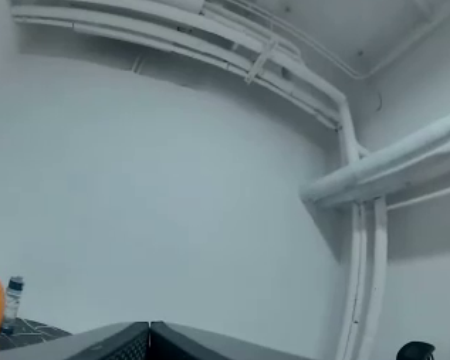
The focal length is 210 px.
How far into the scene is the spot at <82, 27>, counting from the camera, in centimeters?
126.9 cm
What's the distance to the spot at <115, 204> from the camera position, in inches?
46.2 in
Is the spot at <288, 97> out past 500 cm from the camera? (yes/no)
no
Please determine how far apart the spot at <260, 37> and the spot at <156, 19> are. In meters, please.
0.782 m
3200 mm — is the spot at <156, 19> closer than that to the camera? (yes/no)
yes
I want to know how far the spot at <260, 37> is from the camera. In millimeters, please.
1572 mm
